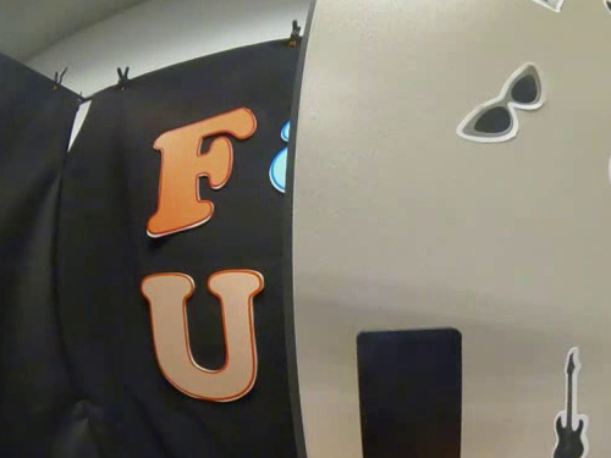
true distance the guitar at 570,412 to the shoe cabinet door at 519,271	83 mm.
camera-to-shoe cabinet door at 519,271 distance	155 mm.
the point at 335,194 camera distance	173 mm.
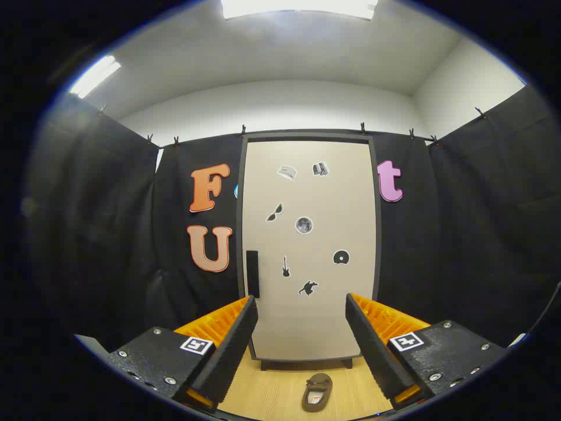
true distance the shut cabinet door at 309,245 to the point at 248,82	2126 mm.
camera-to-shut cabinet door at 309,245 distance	450 mm.
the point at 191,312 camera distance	948 mm.
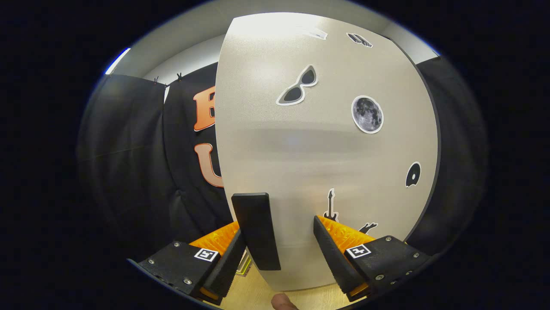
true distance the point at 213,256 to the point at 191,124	922 mm.
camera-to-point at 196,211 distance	796 mm.
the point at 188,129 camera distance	754 mm.
